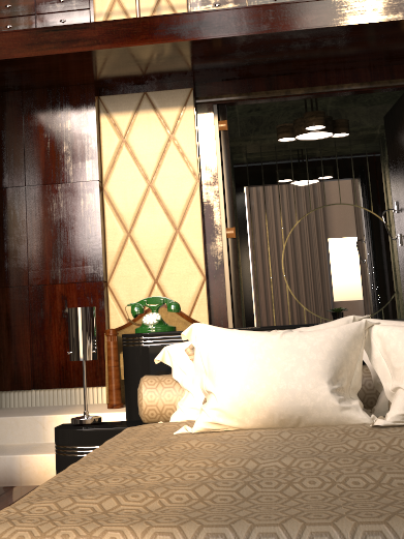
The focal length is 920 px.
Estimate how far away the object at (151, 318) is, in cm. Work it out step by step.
Opposite edges: (130, 310), (180, 310)
Actual size ≈ 18.6 cm
Apparent size = 180 − 130 = 50 px
Distance from the camera = focal length × actual size ÷ apparent size = 920 × 18.6 ÷ 50 = 342.2 cm
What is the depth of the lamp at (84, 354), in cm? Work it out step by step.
Opposite edges: (81, 307), (85, 425)
Actual size ≈ 40.6 cm
Apparent size = √((85 − 81)² + (425 − 307)²) = 118 px
Distance from the camera = focal length × actual size ÷ apparent size = 920 × 40.6 ÷ 118 = 316.5 cm
